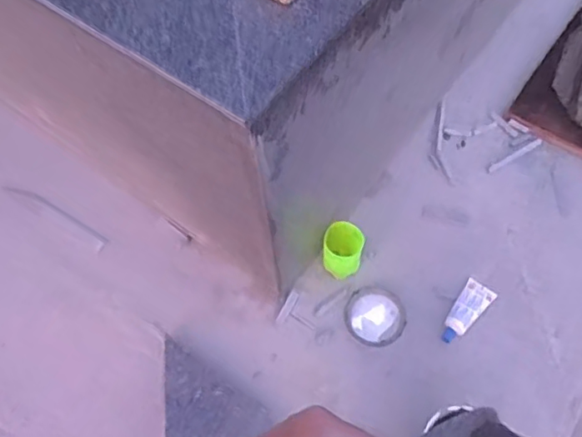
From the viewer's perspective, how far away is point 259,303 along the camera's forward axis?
883 mm

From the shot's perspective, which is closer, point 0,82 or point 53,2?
point 53,2

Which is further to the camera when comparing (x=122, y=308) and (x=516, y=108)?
(x=516, y=108)

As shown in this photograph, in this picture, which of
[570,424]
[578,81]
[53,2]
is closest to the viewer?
[53,2]

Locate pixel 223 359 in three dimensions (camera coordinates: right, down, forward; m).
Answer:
(-0.096, 0.202, 0.848)

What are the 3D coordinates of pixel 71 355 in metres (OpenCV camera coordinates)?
(-0.331, 0.206, 0.889)

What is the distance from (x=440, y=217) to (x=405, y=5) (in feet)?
1.318

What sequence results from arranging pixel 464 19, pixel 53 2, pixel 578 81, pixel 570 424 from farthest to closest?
pixel 578 81 → pixel 464 19 → pixel 570 424 → pixel 53 2

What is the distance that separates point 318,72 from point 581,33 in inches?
31.41

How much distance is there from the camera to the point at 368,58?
647 mm

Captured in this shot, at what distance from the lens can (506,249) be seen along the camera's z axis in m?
0.922

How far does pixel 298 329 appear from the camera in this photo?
0.871 metres

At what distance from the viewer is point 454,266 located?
91.3cm

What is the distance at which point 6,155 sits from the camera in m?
1.257

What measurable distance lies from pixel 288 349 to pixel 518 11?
0.827m

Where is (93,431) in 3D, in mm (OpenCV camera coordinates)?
(-269, 289, 809)

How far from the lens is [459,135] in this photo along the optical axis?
102.8 cm

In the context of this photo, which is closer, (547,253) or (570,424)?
(570,424)

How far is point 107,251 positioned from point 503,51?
0.821 meters

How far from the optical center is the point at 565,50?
109.6 cm

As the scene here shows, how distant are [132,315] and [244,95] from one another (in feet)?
1.719

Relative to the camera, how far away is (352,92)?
667 mm

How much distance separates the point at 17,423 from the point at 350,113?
0.626m
